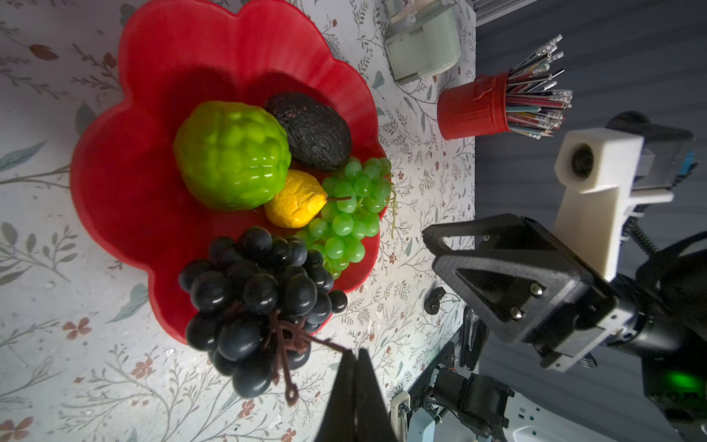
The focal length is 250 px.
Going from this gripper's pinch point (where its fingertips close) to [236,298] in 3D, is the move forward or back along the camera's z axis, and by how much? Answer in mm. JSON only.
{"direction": "forward", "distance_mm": 27}

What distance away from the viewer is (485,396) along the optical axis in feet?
1.464

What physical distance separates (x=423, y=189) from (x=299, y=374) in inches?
13.39

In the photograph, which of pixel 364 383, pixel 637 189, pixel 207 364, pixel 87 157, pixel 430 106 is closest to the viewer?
pixel 364 383

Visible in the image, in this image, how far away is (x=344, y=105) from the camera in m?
0.264

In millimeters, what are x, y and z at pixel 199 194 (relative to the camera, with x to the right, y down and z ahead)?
(-105, -17, 168)

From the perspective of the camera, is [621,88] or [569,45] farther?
[569,45]

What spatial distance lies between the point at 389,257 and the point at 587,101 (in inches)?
21.34

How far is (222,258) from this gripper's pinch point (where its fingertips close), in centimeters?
8.6

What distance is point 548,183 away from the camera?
0.589 meters

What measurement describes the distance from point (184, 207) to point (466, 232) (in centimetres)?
21.9

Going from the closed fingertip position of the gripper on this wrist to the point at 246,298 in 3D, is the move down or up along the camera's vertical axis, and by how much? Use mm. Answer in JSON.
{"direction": "up", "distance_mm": 17}

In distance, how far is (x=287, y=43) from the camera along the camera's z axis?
0.209 m

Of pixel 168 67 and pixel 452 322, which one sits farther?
pixel 452 322

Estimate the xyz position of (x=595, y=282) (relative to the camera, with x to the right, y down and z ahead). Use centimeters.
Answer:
(15.1, 3.6, 15.5)

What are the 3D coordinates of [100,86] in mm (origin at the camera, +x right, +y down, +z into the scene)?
(-160, -80, 157)

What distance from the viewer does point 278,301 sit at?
12.3 cm

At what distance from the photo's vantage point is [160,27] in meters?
0.140

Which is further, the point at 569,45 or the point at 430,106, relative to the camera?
the point at 569,45

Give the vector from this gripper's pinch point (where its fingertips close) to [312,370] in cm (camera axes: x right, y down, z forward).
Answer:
(-4.9, 11.6, 20.3)

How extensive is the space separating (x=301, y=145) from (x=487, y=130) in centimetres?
37.5

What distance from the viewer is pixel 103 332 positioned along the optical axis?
166 mm

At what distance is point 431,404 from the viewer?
52.4cm

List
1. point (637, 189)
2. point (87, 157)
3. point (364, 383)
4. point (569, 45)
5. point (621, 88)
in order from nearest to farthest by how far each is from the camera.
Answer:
point (364, 383) → point (87, 157) → point (637, 189) → point (621, 88) → point (569, 45)

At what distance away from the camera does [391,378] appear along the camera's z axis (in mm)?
425

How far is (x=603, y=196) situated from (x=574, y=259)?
0.040 m

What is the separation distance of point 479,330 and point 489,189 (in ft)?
1.134
